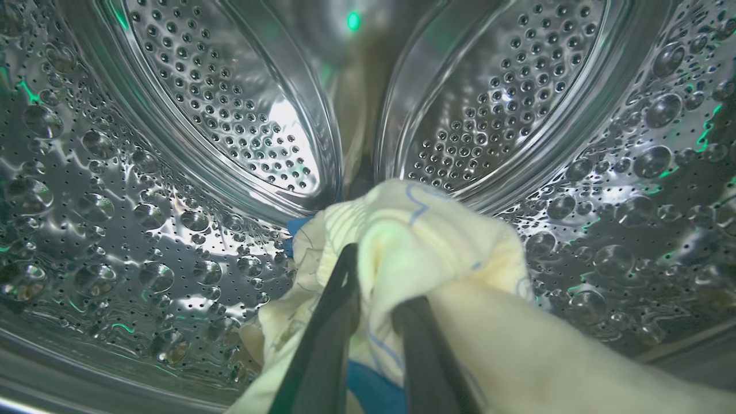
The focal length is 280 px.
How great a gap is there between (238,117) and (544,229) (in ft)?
1.101

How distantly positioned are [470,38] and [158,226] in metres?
0.343

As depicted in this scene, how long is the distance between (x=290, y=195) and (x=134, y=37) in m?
0.221

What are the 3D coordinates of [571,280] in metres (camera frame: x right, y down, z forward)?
(0.165, 0.048, 0.223)

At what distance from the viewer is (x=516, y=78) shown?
0.272 m

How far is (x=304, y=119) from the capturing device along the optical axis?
12.02 inches

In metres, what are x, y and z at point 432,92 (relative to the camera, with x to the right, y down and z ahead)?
(0.068, -0.132, 0.289)

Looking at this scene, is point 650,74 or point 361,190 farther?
point 361,190

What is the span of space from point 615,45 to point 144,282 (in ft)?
1.485

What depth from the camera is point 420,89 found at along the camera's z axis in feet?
0.945

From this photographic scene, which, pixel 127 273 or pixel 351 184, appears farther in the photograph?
pixel 351 184

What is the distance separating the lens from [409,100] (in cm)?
29.4

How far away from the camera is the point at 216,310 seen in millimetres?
253

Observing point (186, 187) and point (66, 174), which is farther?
point (186, 187)

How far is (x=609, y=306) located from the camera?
196mm

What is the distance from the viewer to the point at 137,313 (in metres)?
0.220

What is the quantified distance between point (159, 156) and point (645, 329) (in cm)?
44.5

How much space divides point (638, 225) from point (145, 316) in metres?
0.384

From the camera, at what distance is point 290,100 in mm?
296

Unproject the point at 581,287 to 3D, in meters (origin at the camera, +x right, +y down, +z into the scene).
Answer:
(0.167, 0.052, 0.216)

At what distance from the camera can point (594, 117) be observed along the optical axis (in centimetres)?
25.0
